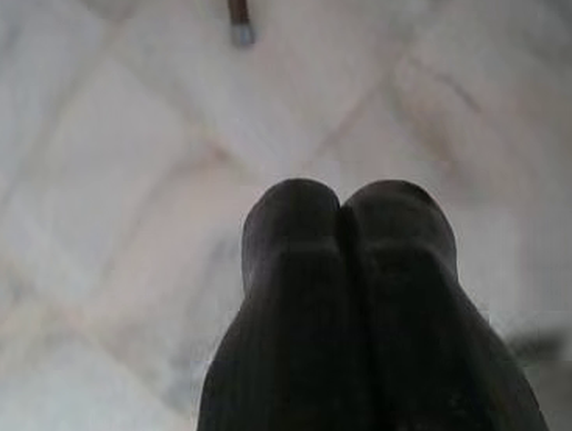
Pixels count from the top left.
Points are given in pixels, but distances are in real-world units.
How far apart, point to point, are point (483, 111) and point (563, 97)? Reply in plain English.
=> In the real scene, point (483, 111) and point (563, 97) are separated by 7.9 centimetres, point to point.
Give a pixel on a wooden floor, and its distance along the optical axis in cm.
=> I can't find the wooden floor in this picture.
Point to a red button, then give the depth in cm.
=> This image doesn't seem to have a red button in it.
